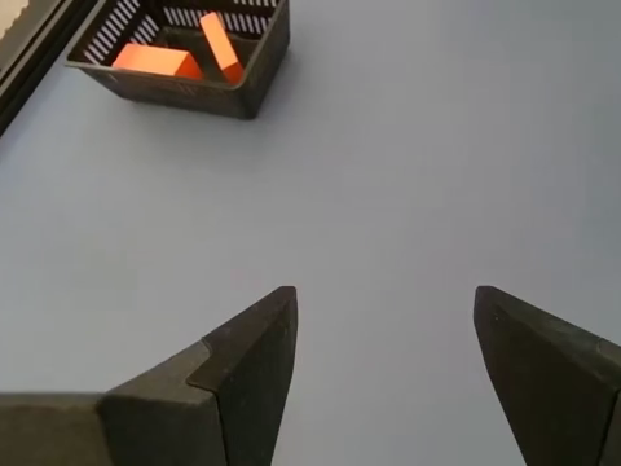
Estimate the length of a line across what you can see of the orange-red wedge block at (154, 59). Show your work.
Real size ≈ 6.6 cm
Opposite edges: (119, 55), (199, 66)
Size in pixels = sqrt((199 - 119)^2 + (66 - 55)^2) = 81 px
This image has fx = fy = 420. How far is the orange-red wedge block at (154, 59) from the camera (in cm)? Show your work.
Depth = focal length * real size / size in pixels = 420 * 6.6 / 81 = 34.2 cm
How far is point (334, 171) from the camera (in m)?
0.308
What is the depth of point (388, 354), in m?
0.252
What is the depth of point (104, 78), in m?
0.328
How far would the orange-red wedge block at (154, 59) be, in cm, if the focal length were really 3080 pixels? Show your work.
Depth = focal length * real size / size in pixels = 3080 * 6.6 / 81 = 251.0 cm
